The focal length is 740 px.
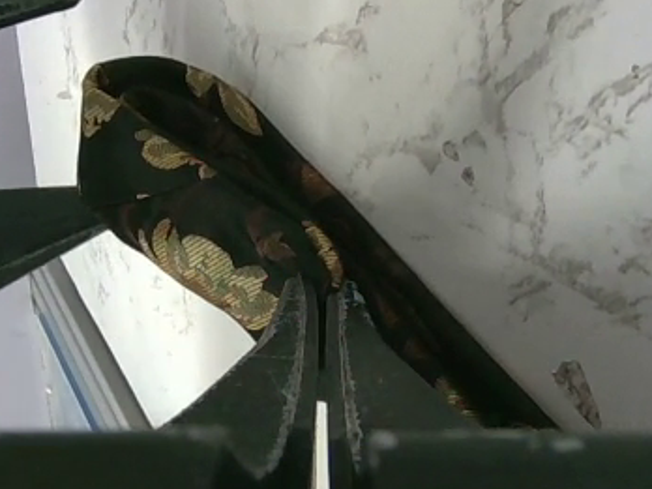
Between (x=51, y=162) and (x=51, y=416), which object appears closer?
(x=51, y=162)

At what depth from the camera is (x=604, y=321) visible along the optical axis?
0.350 ft

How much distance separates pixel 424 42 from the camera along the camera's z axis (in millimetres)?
121

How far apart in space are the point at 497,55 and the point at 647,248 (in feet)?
0.117

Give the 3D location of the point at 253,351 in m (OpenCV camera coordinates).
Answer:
(-0.010, 0.015, 0.107)

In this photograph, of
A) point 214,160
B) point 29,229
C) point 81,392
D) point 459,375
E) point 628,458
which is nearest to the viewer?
point 628,458

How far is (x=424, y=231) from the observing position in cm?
13.6

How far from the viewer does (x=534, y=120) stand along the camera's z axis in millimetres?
106

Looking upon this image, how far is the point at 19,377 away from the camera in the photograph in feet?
1.962

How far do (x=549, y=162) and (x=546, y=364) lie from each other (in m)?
0.034

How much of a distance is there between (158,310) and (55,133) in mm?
128

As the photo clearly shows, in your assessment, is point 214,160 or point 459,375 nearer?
point 459,375

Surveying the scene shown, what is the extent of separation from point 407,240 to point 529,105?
0.141 feet

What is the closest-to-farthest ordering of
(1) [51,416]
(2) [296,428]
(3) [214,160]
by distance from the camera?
(2) [296,428]
(3) [214,160]
(1) [51,416]

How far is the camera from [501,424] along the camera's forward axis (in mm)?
129

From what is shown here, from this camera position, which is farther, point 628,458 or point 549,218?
point 549,218

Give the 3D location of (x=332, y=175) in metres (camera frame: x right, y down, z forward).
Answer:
(0.001, -0.015, 0.157)

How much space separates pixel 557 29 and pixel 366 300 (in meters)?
0.066

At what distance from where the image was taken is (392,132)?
0.444ft

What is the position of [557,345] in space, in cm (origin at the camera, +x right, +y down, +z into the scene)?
(3.6, 1.6, 11.6)

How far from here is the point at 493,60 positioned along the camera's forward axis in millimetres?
110

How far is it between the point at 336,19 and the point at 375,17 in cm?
1.3

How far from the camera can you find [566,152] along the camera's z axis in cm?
10.3
